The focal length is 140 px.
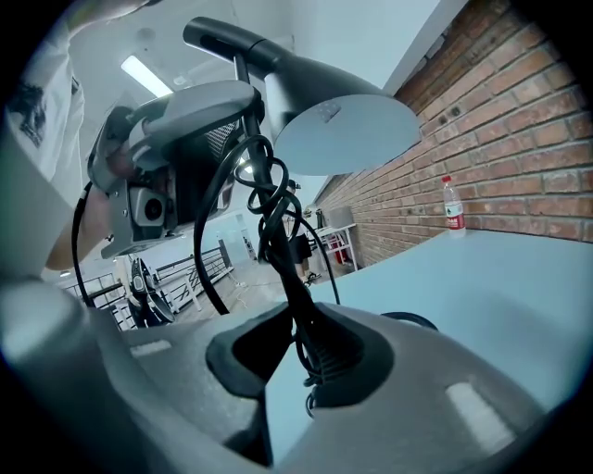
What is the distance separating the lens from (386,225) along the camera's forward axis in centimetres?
101.5

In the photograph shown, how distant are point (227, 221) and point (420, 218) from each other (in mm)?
5223

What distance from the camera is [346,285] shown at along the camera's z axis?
0.406 metres

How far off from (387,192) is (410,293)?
83.4 centimetres

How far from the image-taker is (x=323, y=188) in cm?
256.6

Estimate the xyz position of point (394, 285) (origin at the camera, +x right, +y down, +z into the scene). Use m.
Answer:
(0.247, 0.135, 0.313)

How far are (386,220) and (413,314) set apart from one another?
0.970 meters

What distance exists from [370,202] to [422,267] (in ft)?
3.191

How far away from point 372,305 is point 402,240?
2.677 feet

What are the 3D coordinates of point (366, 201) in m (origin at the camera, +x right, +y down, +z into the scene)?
(0.631, -0.309, 1.231)

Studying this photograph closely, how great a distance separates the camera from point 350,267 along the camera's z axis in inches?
88.58

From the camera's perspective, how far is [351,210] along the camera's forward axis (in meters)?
1.678

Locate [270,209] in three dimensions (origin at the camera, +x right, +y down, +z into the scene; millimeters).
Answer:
(-21, -18, 99)

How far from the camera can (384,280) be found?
1.161 ft

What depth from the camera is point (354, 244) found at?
2008mm

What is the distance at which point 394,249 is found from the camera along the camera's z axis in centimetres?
99.3

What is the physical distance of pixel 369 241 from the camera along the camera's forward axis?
143.8 centimetres
